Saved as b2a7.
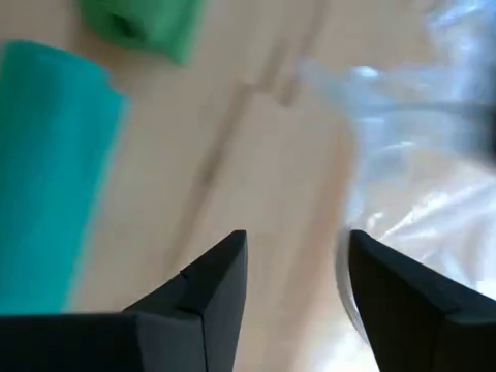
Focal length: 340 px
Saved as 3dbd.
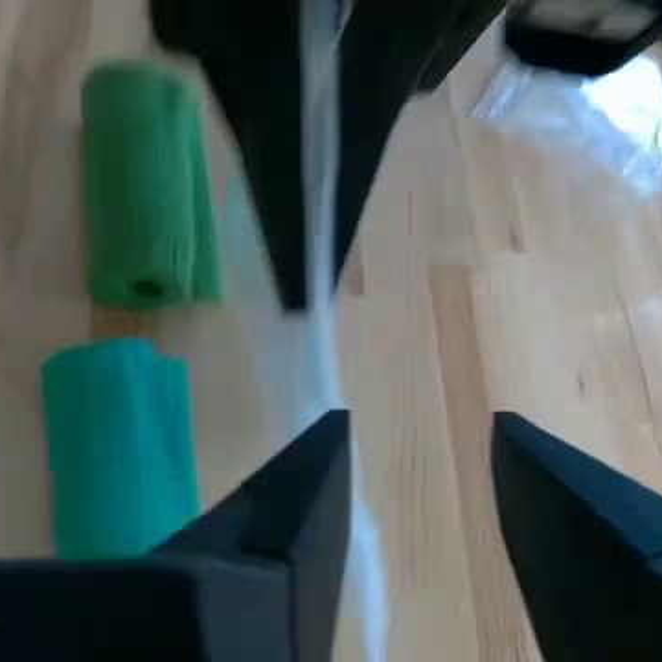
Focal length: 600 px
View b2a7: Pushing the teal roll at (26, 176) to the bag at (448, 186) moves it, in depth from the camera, farther
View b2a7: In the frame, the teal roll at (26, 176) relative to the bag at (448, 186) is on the left.
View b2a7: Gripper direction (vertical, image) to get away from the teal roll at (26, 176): down.
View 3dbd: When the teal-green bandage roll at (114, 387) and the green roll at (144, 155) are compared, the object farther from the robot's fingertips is the green roll.
